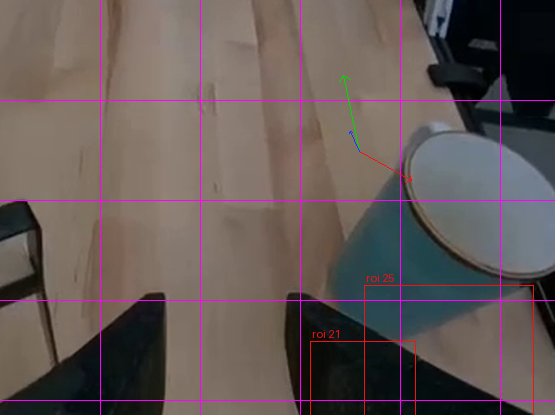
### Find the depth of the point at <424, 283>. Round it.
30 cm

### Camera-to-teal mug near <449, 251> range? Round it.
28 cm

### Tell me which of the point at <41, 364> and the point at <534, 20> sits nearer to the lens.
The point at <534, 20>

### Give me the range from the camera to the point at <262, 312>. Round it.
35 cm

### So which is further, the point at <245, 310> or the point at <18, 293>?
The point at <245, 310>

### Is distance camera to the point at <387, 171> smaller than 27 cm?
No

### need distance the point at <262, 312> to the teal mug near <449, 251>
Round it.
13 cm

